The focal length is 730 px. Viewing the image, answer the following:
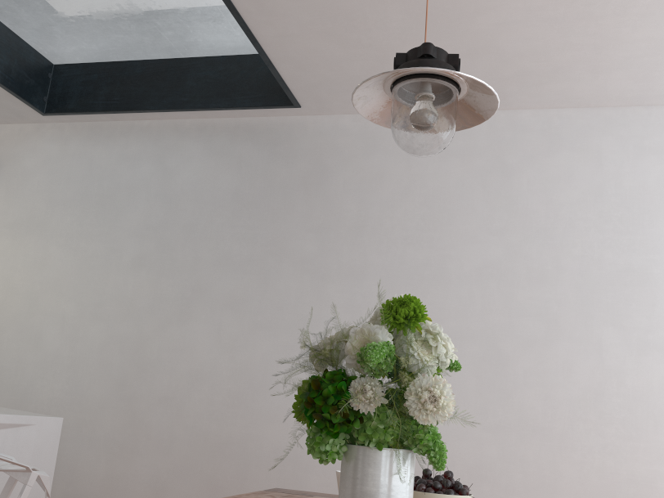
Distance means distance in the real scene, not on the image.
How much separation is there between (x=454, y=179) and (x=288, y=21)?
1133 millimetres

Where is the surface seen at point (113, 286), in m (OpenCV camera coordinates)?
(-1.16, 0.20, 3.85)

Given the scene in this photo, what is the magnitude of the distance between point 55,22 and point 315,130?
1.43 metres

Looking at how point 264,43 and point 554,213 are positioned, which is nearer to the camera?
point 264,43

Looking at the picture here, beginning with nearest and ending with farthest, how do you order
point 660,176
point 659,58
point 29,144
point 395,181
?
point 659,58 < point 660,176 < point 395,181 < point 29,144

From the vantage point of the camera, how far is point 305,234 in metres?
3.65

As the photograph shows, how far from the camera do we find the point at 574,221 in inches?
131

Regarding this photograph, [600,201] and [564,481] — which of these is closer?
[564,481]

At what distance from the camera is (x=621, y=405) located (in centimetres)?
309

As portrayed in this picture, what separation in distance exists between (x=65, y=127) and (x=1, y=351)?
1303 mm

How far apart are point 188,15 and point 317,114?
2.62 ft

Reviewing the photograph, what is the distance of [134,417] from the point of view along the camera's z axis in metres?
3.63

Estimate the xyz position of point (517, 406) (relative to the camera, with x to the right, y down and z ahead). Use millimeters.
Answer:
(816, 691, 3191)

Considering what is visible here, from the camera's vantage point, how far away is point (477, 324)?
10.9ft

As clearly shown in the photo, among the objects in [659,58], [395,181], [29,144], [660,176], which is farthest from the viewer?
[29,144]

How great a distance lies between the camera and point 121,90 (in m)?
3.99

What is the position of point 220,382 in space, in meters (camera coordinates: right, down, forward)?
(-0.55, 0.65, 3.57)

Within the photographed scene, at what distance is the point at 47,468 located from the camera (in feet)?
10.1

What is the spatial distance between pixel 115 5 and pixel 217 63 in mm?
603

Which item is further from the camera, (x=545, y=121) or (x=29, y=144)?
(x=29, y=144)

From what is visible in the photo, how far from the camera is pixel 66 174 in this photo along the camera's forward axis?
411 centimetres

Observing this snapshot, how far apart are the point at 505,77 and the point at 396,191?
2.47ft

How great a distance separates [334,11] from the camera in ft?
9.31
